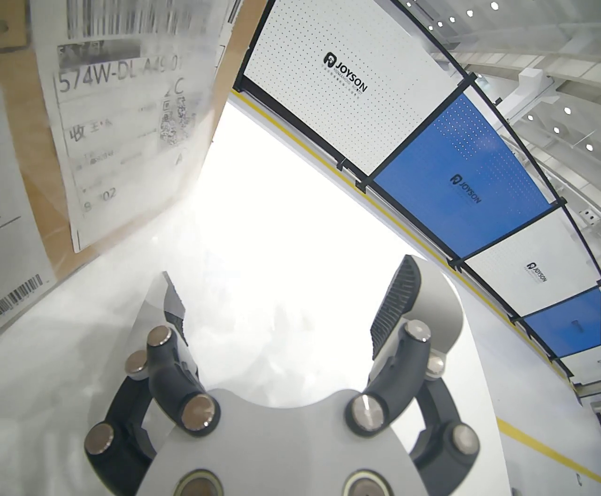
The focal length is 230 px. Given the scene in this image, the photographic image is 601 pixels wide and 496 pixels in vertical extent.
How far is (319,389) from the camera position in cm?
15.9

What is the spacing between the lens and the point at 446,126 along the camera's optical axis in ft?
5.775

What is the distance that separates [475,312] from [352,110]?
7.170 ft

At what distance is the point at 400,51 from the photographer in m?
1.510

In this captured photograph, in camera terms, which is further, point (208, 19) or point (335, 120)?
point (335, 120)

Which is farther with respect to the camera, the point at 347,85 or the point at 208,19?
the point at 347,85

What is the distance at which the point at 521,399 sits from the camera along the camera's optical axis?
178.4 centimetres

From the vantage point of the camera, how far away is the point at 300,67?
171.9 centimetres

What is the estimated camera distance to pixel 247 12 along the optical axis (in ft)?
0.289

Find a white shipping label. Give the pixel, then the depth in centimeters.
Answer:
(117, 117), 7.1 centimeters

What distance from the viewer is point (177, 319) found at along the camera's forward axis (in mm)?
102

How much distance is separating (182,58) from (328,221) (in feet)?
0.697

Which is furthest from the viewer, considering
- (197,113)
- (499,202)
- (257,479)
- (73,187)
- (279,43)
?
(499,202)

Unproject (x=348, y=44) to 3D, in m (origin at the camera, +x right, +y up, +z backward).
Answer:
(0.410, 1.543, -1.549)

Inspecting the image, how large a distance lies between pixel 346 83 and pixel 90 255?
7.120 feet

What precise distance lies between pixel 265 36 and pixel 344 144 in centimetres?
104.8

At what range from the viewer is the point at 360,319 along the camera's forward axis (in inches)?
8.50

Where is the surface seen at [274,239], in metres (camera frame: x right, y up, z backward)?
(-0.017, 0.010, -0.207)
